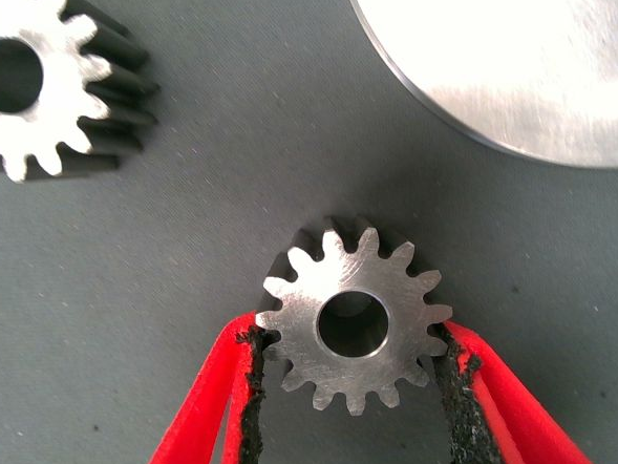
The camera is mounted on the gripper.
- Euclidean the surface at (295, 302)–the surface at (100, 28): 7 cm
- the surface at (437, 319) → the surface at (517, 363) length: 4 cm
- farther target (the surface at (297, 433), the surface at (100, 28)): the surface at (297, 433)
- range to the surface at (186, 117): 10 cm
